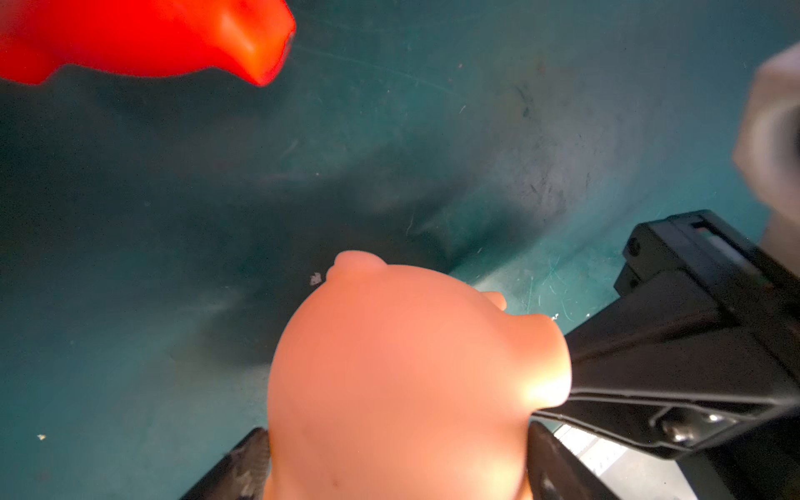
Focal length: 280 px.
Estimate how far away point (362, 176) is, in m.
0.14
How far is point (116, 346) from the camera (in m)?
0.12
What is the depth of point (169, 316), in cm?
12.4
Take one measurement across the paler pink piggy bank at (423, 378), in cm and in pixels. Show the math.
Physical span ≈ 9.9 cm
Edge pixels: (270, 374), (570, 383)
Apparent span = √((570 - 270)² + (383 - 374)²) = 300 px
